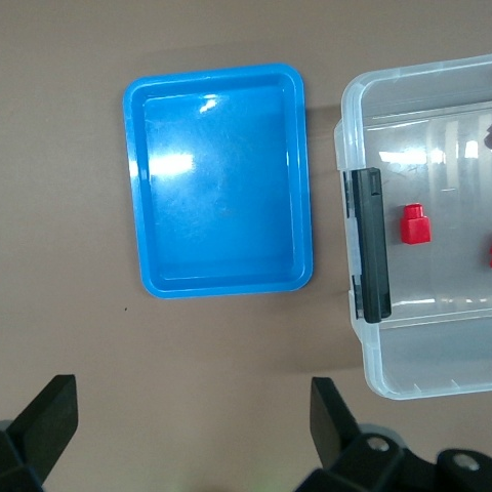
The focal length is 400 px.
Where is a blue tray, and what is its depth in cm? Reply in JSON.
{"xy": [216, 137], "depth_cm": 60.6}
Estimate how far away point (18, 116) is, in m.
0.614
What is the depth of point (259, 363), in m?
0.655
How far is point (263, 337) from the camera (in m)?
0.648
